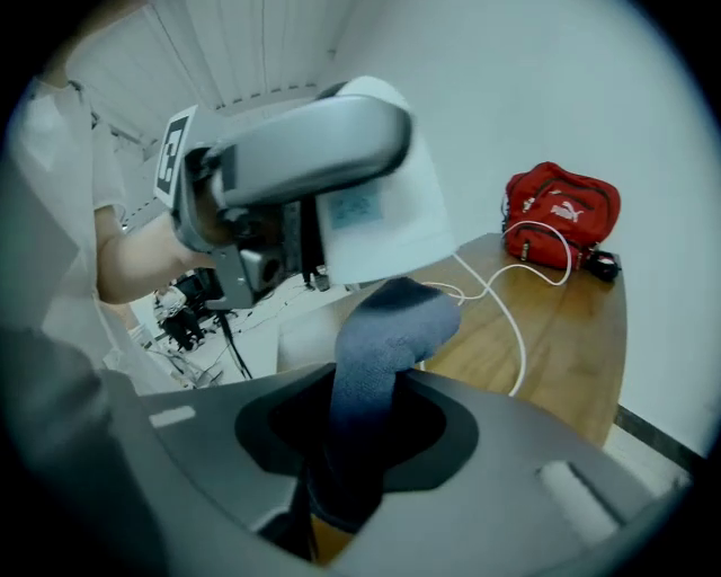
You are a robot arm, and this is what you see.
Find which of the blue-grey cloth near x=384, y=338 and point x=233, y=240 lies farther from the camera.
A. point x=233, y=240
B. the blue-grey cloth near x=384, y=338
A

Distance of point x=376, y=219 from the lens?
A. 8 cm
B. 5 cm
A

At what distance from the camera does point x=460, y=275 appear?
A. 72 cm
B. 45 cm
B

